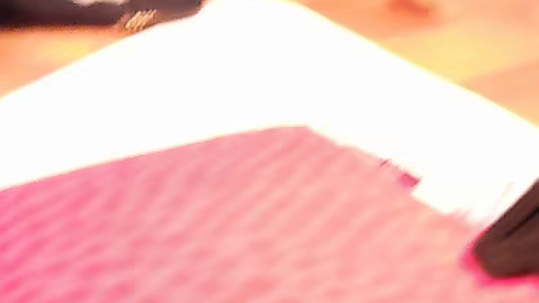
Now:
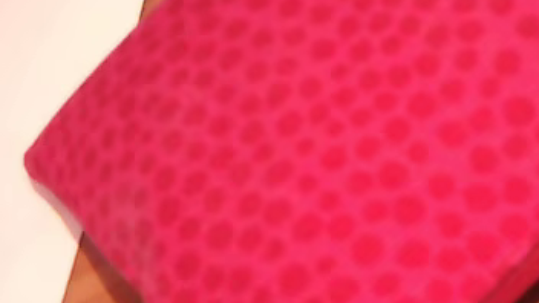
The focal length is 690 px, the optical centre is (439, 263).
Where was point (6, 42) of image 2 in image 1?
out of view
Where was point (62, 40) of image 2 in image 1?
out of view
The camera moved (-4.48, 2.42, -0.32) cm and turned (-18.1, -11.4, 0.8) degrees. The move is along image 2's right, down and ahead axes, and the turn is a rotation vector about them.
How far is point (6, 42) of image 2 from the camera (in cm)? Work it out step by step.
In image 1: out of view, so can't triangulate
Estimated depth ≈ 22.3 cm
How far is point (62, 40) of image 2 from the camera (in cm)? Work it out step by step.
In image 1: out of view, so can't triangulate
Estimated depth ≈ 22.5 cm
